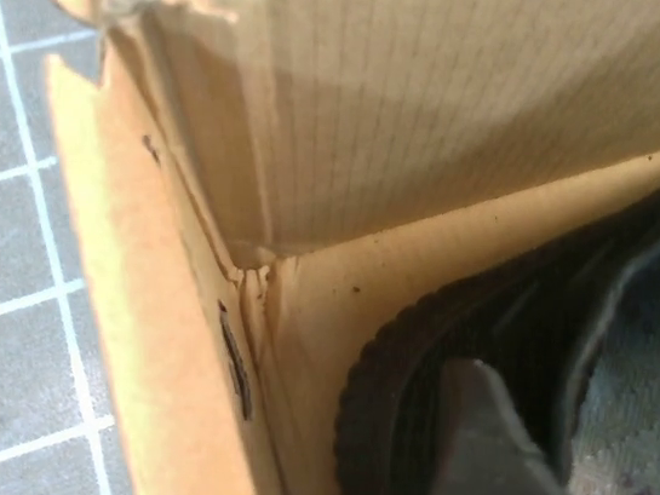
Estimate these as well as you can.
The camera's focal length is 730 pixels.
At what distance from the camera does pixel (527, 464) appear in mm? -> 68
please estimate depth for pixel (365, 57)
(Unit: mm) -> 124
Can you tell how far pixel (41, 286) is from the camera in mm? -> 220
